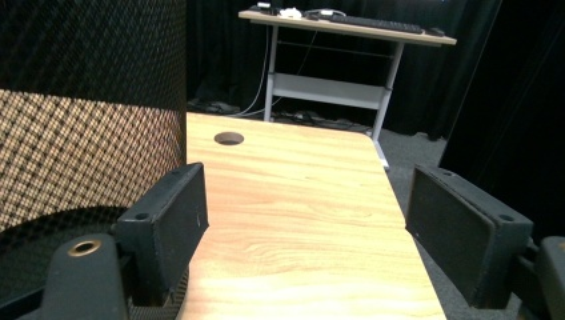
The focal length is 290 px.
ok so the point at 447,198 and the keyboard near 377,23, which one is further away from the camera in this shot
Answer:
keyboard near 377,23
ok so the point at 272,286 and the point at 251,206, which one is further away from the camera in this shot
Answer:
point at 251,206
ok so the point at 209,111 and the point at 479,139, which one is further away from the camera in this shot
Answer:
point at 209,111
